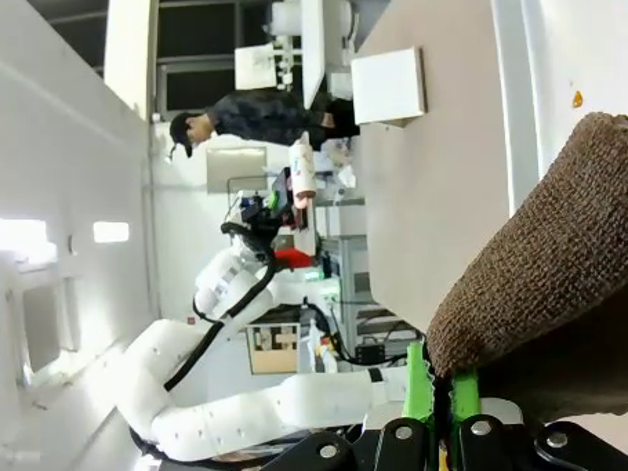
Note to self: check how much farther the spot at (64, 249) is from the camera than the brown cloth at pixel (596, 283). Answer in meters. No need to be exact. -> The spot at (64, 249) is more remote from the camera than the brown cloth at pixel (596, 283) by 3.2 metres.
What's the depth to the spot at (434, 134)? Answer in meters. No need to be exact. -> Seen from the camera, the spot at (434, 134) lies at a depth of 0.7 metres.
Of the spot at (180, 29) and the spot at (17, 66), is the latter farther from the camera? Reply YES or NO. -> NO
The spot at (323, 126) or the spot at (77, 136): which one is nearer the camera? -> Of the two, the spot at (323, 126) and the spot at (77, 136), the one nearest the camera is the spot at (323, 126).
Not the pixel distance, the real one: how far is the spot at (434, 134) from the brown cloth at pixel (596, 283)? Answer in meters. No need to be exact. -> The real-world distance between the spot at (434, 134) and the brown cloth at pixel (596, 283) is approximately 0.6 metres.
Checking: how far is the spot at (327, 2) from my camera right now? Answer in meters. No need to be exact. -> The estimated depth of the spot at (327, 2) from the camera is 1.8 metres.
Give an estimate of the distance between the spot at (180, 29) and the spot at (64, 249). Answer in meters. No need to be exact. -> The actual distance between the spot at (180, 29) and the spot at (64, 249) is close to 3.8 metres.
